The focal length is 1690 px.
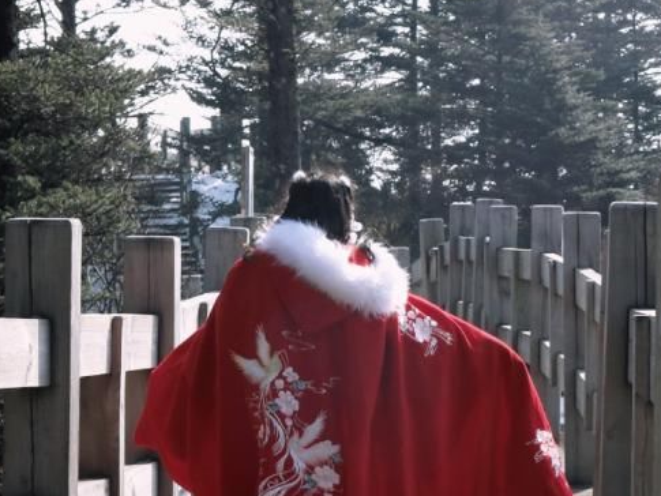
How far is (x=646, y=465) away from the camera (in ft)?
14.4

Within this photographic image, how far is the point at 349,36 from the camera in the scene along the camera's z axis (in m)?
38.4

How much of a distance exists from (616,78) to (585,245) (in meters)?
37.4

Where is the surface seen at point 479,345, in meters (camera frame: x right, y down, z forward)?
(0.49, 0.32, 5.53)

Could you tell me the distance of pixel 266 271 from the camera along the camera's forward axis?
5.48 meters

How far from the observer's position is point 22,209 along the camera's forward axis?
14637mm

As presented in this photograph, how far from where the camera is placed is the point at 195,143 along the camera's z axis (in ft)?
117

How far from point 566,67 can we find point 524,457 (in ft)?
119

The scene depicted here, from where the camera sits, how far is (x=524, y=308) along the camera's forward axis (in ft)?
36.9

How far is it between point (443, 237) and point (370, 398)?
17.1m

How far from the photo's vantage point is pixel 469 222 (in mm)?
16084

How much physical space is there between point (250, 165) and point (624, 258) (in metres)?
11.2

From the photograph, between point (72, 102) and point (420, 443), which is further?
point (72, 102)

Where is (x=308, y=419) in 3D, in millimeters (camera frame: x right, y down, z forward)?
(-67, 543, 5384)

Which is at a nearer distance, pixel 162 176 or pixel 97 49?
pixel 97 49

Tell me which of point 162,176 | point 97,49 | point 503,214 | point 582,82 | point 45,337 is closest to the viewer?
point 45,337

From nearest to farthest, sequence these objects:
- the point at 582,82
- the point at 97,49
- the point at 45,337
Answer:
the point at 45,337 < the point at 97,49 < the point at 582,82

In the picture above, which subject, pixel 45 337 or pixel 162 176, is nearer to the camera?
pixel 45 337

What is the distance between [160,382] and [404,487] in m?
0.91

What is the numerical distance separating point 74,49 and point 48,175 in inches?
64.2

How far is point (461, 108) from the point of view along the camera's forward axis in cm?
4092

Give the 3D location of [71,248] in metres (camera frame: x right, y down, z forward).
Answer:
(-0.75, 0.00, 4.94)

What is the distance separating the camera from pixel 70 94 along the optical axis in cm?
1538
